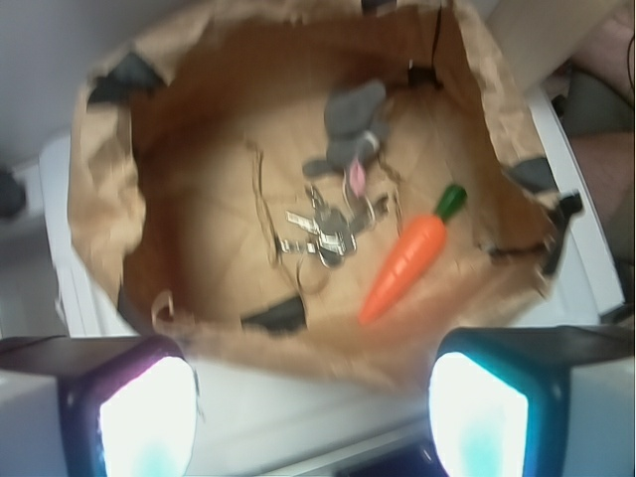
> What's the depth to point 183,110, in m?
Roughly 0.243m
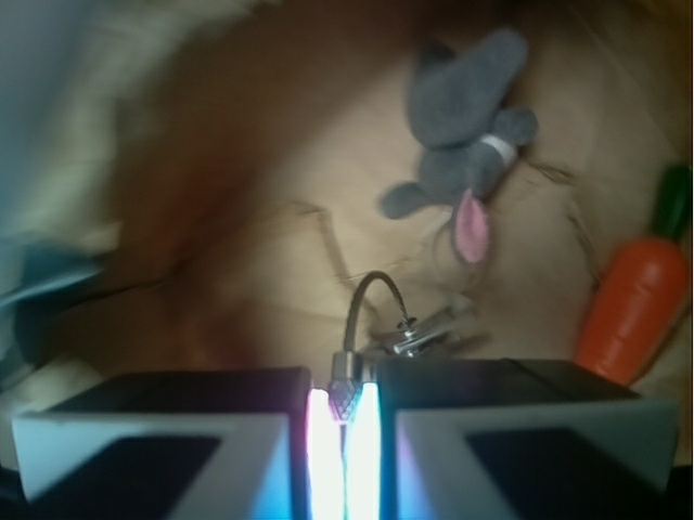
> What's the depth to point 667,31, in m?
Roughly 0.110m
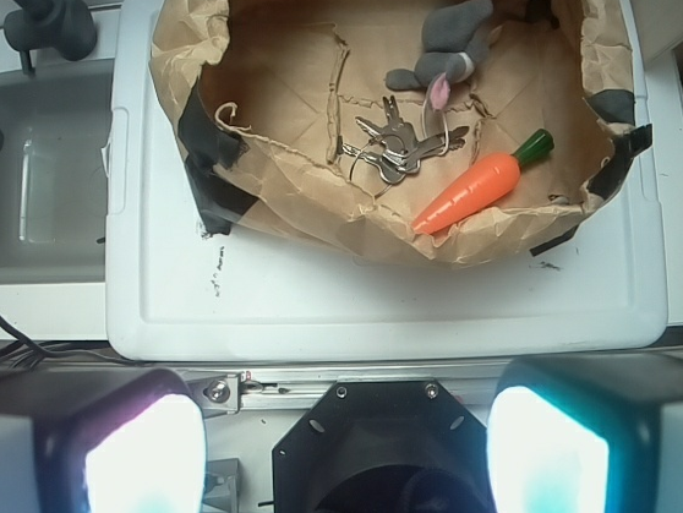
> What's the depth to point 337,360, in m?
Roughly 0.285m
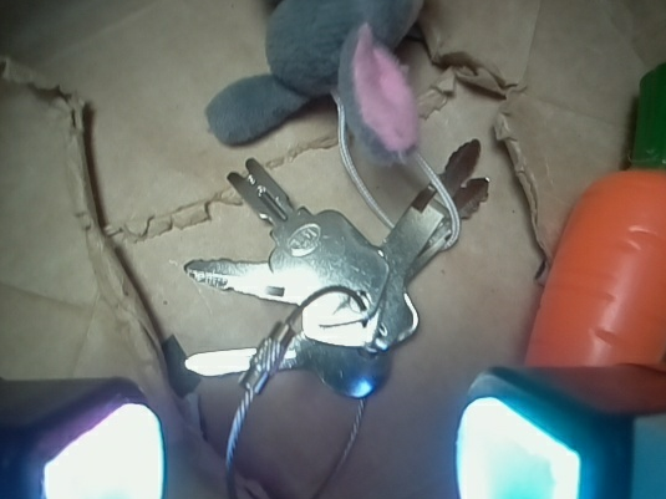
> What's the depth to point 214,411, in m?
Roughly 0.097m
